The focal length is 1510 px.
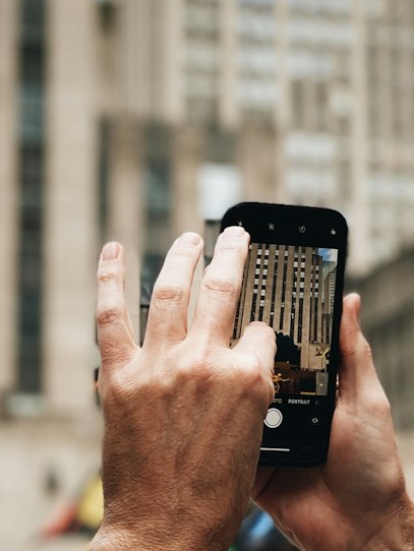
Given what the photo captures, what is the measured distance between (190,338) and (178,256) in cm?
14

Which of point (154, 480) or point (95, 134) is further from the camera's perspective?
point (95, 134)

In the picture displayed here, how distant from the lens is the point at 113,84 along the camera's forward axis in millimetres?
63484

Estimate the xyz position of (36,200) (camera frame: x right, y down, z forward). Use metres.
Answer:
(-5.55, -2.42, 49.34)

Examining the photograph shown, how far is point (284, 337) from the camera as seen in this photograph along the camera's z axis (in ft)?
5.50

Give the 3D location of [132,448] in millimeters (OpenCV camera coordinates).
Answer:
(-68, 159, 1380)

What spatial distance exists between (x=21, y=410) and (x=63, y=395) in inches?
241

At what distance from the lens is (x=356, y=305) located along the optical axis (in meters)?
1.81

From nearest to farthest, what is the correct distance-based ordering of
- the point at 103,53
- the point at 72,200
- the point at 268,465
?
1. the point at 268,465
2. the point at 72,200
3. the point at 103,53

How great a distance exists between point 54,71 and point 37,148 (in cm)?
265

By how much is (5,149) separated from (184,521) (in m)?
49.0

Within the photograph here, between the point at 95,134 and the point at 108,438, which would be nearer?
the point at 108,438

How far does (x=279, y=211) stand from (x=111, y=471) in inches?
18.4

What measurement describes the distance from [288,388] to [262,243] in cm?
17

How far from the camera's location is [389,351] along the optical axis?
34270 millimetres

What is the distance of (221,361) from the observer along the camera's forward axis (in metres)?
1.42

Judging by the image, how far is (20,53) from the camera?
166 feet

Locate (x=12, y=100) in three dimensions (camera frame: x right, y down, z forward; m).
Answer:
(-6.43, -5.80, 50.44)

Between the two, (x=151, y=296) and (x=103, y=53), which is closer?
(x=151, y=296)

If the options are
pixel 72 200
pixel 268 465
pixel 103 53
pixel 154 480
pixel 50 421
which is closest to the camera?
pixel 154 480

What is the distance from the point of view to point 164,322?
1.47 m

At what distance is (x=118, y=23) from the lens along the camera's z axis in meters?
61.2

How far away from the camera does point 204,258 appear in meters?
1.79
